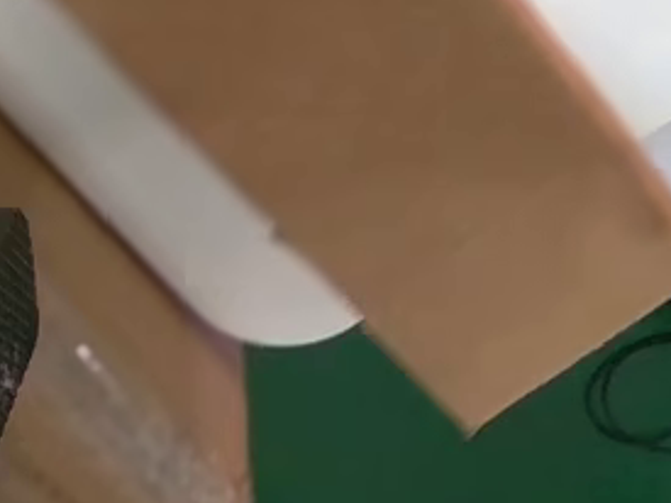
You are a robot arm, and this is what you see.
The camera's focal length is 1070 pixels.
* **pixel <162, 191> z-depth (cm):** 43.2
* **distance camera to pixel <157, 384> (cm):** 40.6
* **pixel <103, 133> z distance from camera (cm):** 41.5
